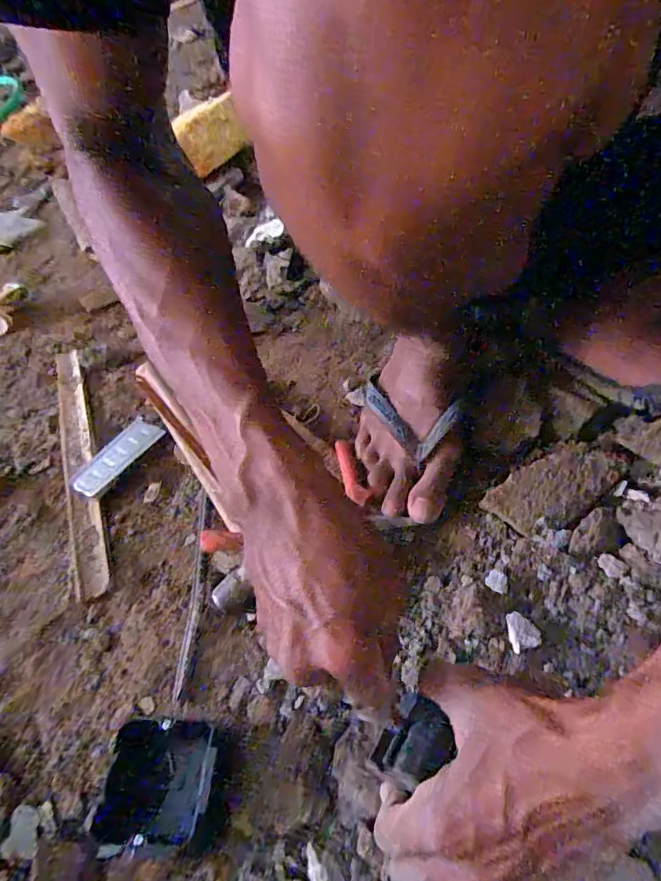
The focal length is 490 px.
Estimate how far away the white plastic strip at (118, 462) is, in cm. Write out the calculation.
Endpoints: (79, 494), (153, 424)
True size ≈ 10.4 cm
Size in the image = √((153 - 79)² + (494 - 424)²) = 102 px
Depth = focal length × true size / size in the image = 490 × 10.4 / 102 = 50.0 cm
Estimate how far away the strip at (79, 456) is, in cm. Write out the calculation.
Endpoints: (68, 352), (93, 601)
True size ≈ 27.2 cm
Size in the image = √((93 - 68)² + (601 - 352)²) = 250 px
Depth = focal length × true size / size in the image = 490 × 27.2 / 250 = 53.3 cm
